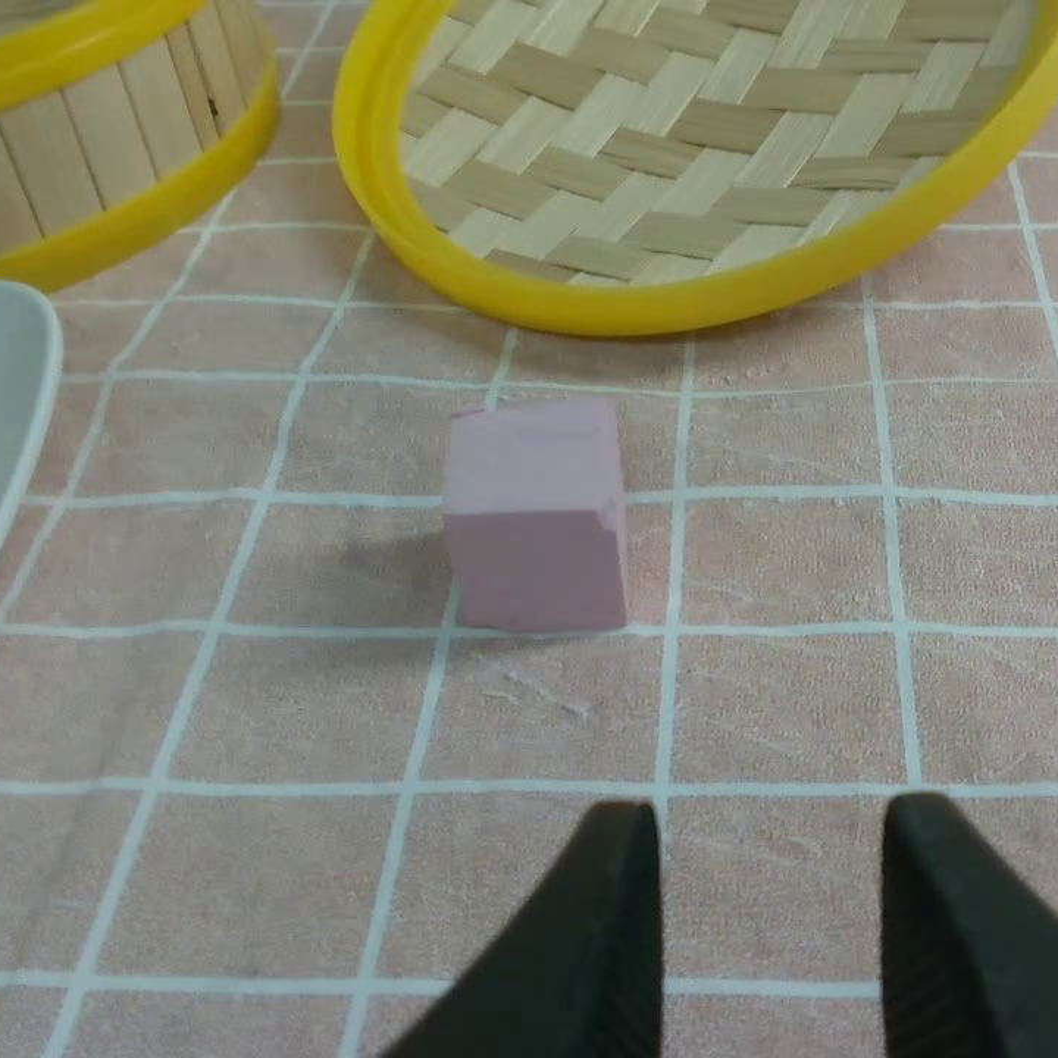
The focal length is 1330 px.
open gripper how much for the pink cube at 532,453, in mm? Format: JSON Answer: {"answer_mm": 35}
